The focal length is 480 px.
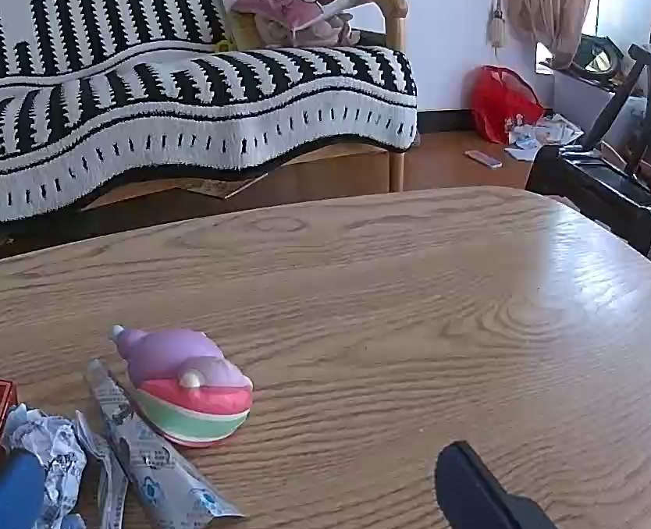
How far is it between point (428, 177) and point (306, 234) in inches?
54.96

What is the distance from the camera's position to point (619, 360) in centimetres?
28.7

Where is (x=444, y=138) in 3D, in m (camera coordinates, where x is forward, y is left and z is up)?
(2.115, -0.558, 0.581)

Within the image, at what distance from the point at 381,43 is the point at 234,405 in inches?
45.13

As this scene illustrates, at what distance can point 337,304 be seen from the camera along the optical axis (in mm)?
326

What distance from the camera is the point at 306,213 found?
1.437 ft

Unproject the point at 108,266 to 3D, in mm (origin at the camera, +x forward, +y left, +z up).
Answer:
(360, 174, 1)

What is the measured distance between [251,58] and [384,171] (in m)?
0.489

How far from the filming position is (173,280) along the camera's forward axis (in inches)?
13.60

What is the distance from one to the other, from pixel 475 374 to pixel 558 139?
227.9 cm

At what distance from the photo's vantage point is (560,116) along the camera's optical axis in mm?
2261

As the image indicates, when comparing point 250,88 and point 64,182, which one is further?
point 250,88

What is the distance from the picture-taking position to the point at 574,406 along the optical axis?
252 millimetres

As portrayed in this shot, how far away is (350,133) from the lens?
41.23 inches

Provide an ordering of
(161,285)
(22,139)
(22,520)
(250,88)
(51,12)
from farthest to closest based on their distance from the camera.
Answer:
(51,12)
(250,88)
(22,139)
(161,285)
(22,520)

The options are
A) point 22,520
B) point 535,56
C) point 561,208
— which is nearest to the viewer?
point 22,520

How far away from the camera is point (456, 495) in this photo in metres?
0.097

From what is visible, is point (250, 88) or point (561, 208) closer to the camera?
point (561, 208)

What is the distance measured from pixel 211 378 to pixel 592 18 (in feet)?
9.235

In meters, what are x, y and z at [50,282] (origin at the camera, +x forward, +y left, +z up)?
(0.341, 0.220, -0.010)

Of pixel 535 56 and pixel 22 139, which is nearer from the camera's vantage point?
pixel 22 139

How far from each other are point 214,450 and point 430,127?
2133mm

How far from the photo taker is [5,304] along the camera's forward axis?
0.316 meters
